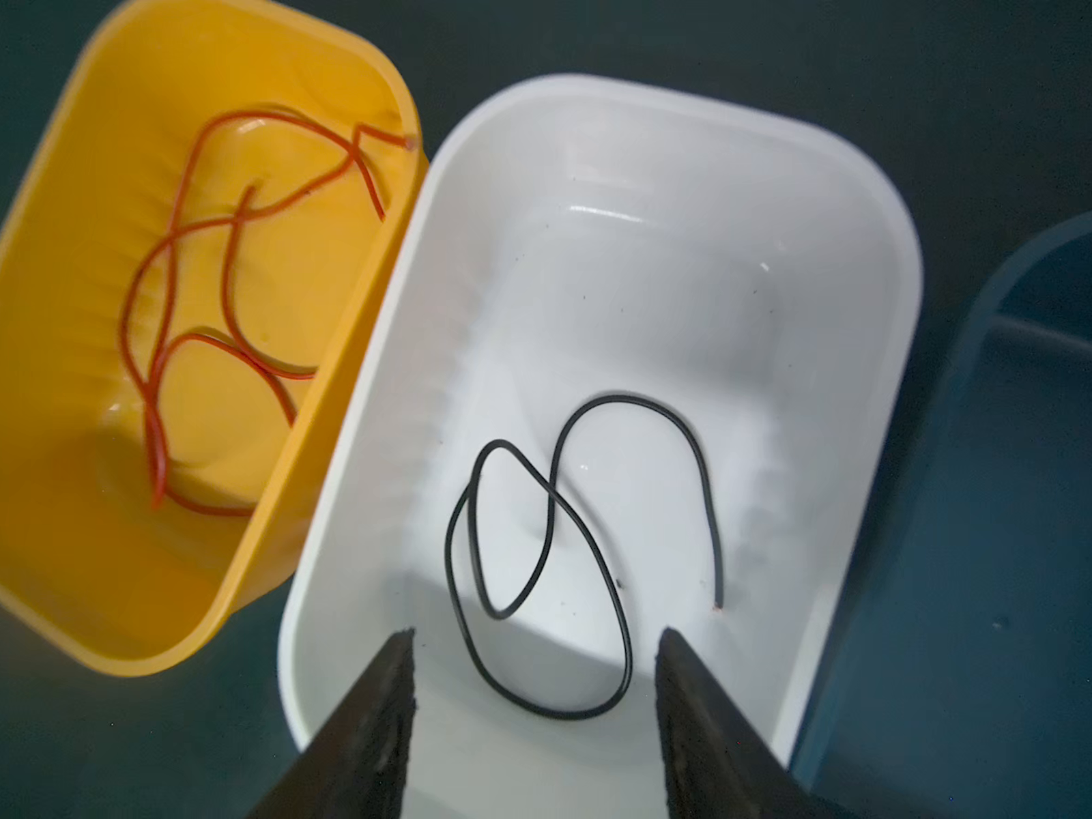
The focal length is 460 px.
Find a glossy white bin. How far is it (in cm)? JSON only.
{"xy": [671, 248], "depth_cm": 20.6}
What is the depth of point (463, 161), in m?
0.167
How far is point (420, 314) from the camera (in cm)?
17.6
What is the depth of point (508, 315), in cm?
21.7
